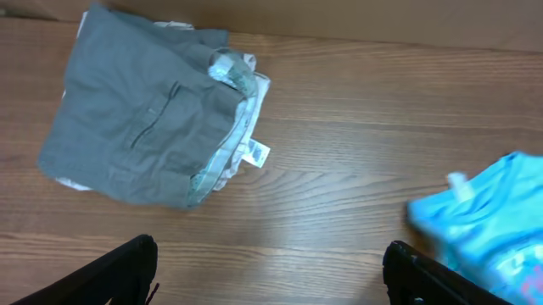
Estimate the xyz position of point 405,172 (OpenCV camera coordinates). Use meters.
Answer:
(0.226, 0.033, 0.464)

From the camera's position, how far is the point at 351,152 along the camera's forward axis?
468 millimetres

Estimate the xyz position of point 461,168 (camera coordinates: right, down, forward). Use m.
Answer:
(0.324, 0.026, 0.470)

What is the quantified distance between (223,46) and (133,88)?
151mm

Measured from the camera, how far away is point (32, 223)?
42.3 centimetres

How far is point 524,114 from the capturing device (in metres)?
0.50

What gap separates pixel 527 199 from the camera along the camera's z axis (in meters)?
0.41

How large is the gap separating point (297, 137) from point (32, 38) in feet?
1.67

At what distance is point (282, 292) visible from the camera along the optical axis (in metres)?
0.42

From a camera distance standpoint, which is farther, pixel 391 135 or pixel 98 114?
pixel 391 135

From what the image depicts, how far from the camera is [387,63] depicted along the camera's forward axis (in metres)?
0.51

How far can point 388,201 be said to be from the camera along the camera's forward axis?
452 millimetres

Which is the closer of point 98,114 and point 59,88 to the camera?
point 98,114

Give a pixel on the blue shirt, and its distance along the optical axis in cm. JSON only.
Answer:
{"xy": [487, 211], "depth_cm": 40.6}

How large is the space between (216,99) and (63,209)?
0.30 meters

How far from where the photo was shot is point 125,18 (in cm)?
39.9

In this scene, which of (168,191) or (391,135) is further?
(391,135)

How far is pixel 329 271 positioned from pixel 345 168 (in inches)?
6.54
